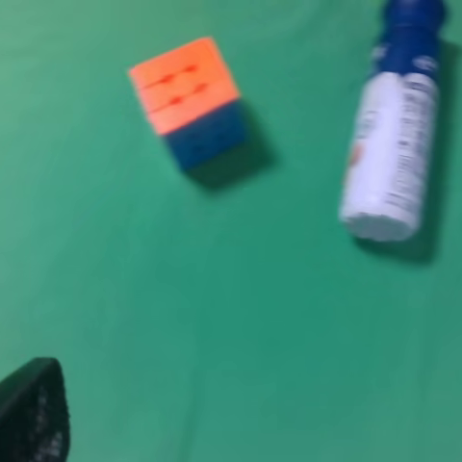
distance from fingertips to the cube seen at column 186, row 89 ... 11 inches
